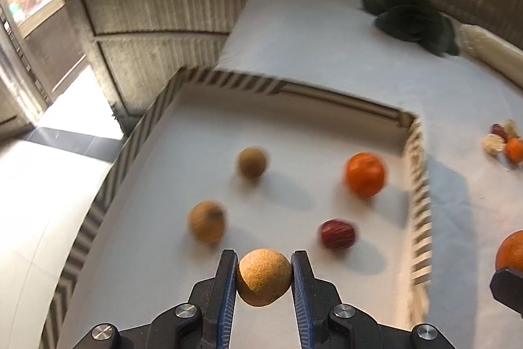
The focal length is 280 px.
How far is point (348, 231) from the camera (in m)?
0.180
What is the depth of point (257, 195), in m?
0.211
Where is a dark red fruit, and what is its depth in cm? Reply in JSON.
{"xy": [337, 232], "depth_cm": 17.9}
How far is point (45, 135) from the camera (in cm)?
126.7
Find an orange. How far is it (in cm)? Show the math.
Location: (367, 173)
Edge pixels: (352, 156), (378, 192)
Span in pixels = √((378 - 352)² + (192 - 156)²) = 44 px
Physical span ≈ 3.3 cm
Distance from the camera = focal length · physical span / span in pixels = 280 · 3.3 / 44 = 21.0 cm
